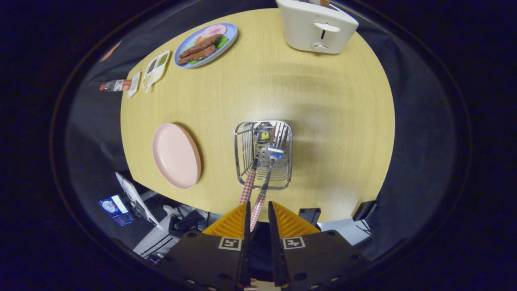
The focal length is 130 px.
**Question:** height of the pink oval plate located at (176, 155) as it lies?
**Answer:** around 2.4 cm

